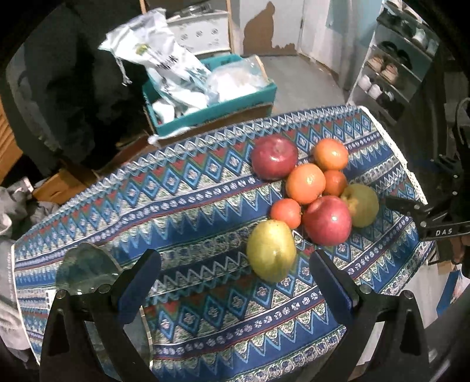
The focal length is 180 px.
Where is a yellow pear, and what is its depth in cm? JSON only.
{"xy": [271, 251], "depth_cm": 19.0}
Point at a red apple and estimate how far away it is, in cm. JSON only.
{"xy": [275, 154], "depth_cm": 24.3}
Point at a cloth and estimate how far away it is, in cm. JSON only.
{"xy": [191, 200], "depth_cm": 26.8}
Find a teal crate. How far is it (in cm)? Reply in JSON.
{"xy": [266, 96], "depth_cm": 43.5}
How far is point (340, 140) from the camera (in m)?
0.328
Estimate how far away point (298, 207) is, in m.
0.236
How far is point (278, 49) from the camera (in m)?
1.198
